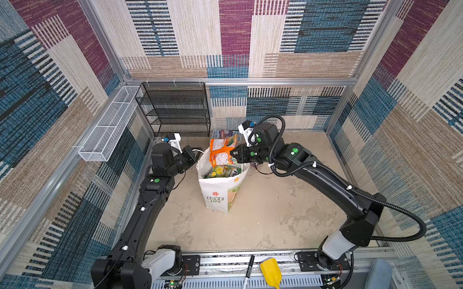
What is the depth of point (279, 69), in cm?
95.6
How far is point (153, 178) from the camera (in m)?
0.551
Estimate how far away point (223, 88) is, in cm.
103.5
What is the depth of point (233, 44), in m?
0.844
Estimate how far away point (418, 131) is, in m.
0.661
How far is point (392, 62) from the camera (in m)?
0.768
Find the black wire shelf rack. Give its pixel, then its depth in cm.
(164, 101), 107.2 cm
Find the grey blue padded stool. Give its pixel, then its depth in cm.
(380, 275), 69.5 cm
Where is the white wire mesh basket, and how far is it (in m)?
(119, 109), 0.861 m
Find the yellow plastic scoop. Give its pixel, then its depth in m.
(271, 269), 0.733 m
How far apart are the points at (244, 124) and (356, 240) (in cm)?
46.5
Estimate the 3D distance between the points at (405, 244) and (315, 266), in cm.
36.5
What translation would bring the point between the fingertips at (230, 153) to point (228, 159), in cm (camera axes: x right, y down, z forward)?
-0.8, 2.4, 0.1
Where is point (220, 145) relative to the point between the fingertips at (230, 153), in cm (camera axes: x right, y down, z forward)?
-4.5, -3.2, 3.7
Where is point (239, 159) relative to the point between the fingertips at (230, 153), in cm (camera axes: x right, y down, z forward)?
3.2, 1.9, -9.7
